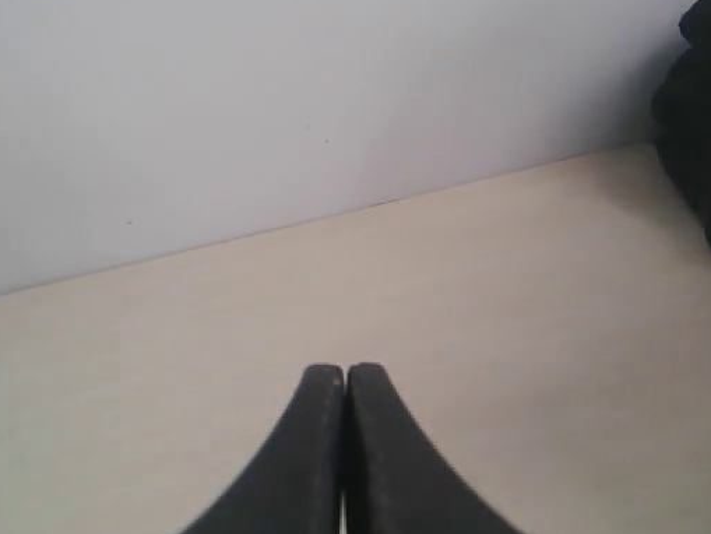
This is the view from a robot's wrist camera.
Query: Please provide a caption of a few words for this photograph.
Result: Dark gripper above a bare beige surface
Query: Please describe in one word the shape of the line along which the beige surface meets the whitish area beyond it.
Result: Straight
Query: Give the depth of point [456, 364] relative to the camera. [inches] Round it.
Result: The camera depth at point [456, 364] is 18 inches.
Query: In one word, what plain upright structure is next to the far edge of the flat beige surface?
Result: Wall
Query: If you measured from the camera, how much farther would point [523, 319] be than point [625, 389]? [inches] Round it.
Result: Seen from the camera, point [523, 319] lies further off than point [625, 389] by about 3 inches.
Query: Which is closer to where the photo was taken from, the table seen at [525, 278] or point [328, 484]?
Result: Of the two, the table seen at [525, 278] and point [328, 484], the one nearest the camera is point [328, 484].
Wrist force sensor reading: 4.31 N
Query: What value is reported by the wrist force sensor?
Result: The wrist force sensor reports 4.31 N.
